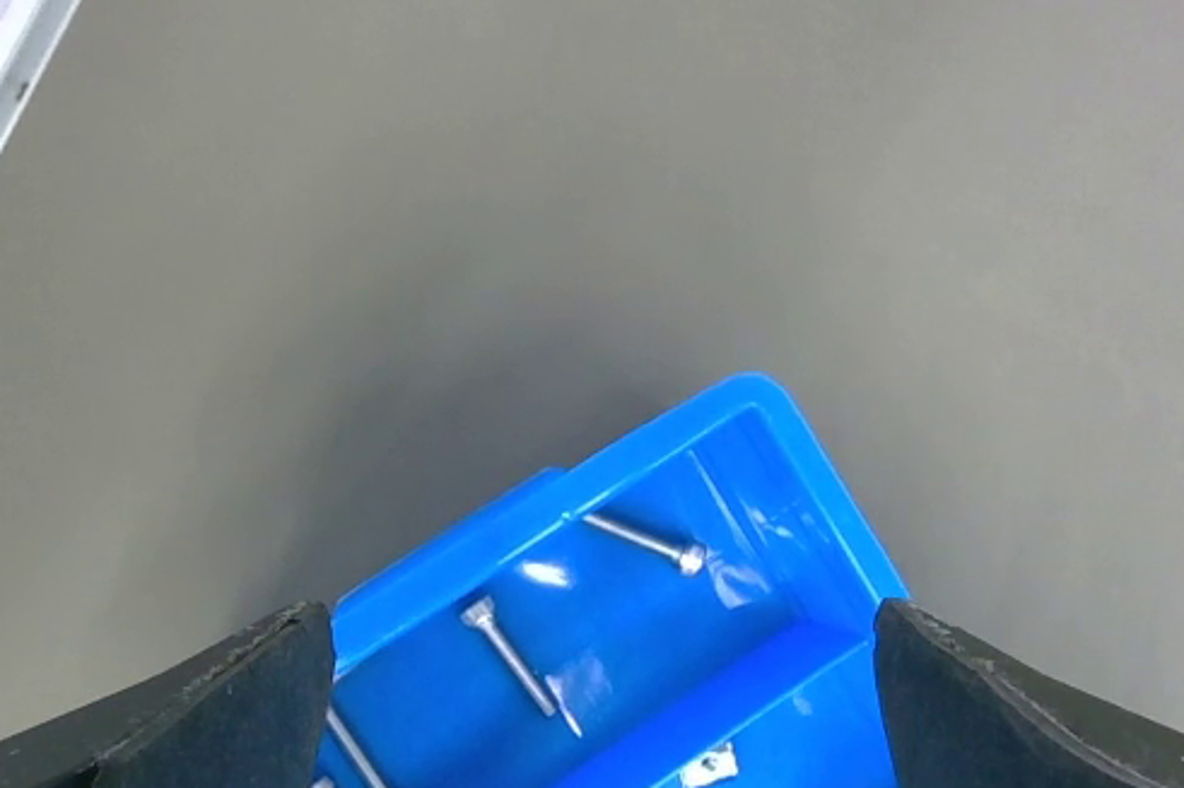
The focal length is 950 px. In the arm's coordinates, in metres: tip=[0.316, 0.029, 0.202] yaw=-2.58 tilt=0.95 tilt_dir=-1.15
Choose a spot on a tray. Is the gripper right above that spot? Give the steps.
Tray: at (780, 449)
Going straight down, the gripper lands at: (508, 590)
Gap right in the image ≈ 0.069 m
Gap up in the image ≈ 0.040 m
Image right, in the arm's axes = (cos(yaw), sin(yaw)) = (cos(-2.58), sin(-2.58)) = (-0.846, -0.533)
Image up, in the arm's axes = (-sin(yaw), cos(yaw)) = (0.533, -0.846)
Move = gap right × image right + gap up × image up = 0.069 × (-0.846, -0.533) + 0.040 × (0.533, -0.846) = (-0.037, -0.071) m
Goal = tip + move = (0.316, 0.029) + (-0.037, -0.071) = (0.279, -0.042) m
Length of the move = √((-0.037)² + (-0.071)²) = 0.080 m
Lined up (within 0.02 m)? 0.080 ≥ 0.02, so no
